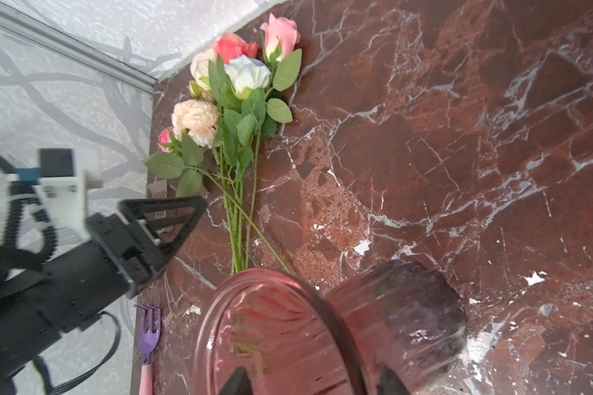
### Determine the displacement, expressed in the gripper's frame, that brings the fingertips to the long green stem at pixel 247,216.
left: 8.9 cm / down: 11.2 cm / forward: 33.2 cm

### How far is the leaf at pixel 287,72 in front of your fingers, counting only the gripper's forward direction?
39.0 cm

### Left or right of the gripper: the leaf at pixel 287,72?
left

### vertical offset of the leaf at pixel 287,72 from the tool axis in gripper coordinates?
up: 7.4 cm

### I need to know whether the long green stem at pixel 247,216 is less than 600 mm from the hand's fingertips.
yes

